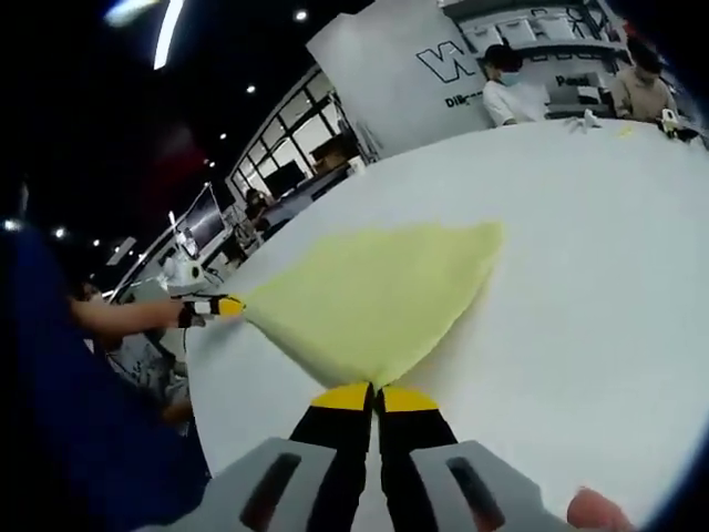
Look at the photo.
(1) How far is the point at (277, 377) from me, looking through this camera in metres?
Solution: ~0.220 metres
(2) The point at (453, 258) vs the point at (377, 123): is the first one nearer the camera?
Solution: yep
(3) Tell me the distance from the viewpoint to the point at (543, 237). [metres]
Solution: ~0.185 metres
(4) From where this photo was taken, how far away is the point at (429, 106) in metres?
Solution: ~2.090 metres
(5) Does the camera see the point at (289, 119) from a shorter distance than the point at (369, 235)?
Solution: nope
